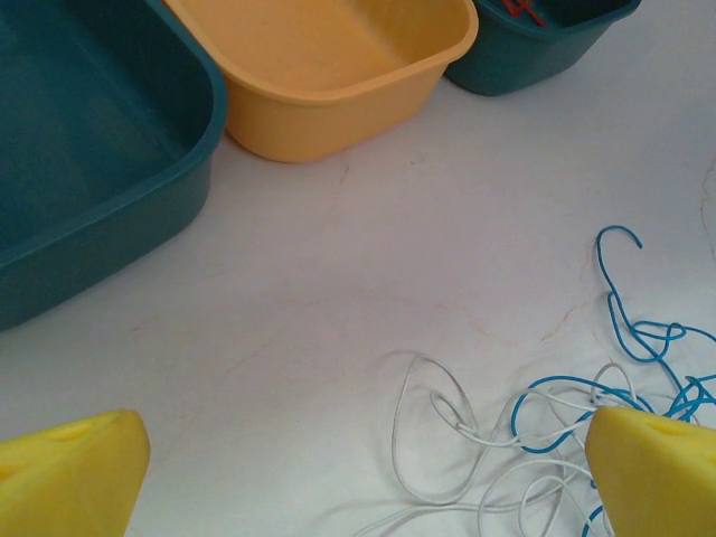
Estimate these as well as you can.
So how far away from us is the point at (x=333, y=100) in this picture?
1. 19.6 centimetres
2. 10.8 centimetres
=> 1
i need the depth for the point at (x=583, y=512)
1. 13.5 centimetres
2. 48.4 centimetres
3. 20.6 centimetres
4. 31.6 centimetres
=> 3
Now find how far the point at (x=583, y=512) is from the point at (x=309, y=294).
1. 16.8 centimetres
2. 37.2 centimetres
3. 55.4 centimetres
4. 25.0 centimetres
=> 1
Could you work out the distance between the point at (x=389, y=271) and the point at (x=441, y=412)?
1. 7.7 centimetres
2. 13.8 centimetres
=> 1
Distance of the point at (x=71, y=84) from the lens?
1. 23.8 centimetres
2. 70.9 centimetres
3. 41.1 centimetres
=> 1
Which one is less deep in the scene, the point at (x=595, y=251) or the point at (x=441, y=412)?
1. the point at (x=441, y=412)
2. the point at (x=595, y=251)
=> 1
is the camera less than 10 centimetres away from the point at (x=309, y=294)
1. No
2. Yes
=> 1
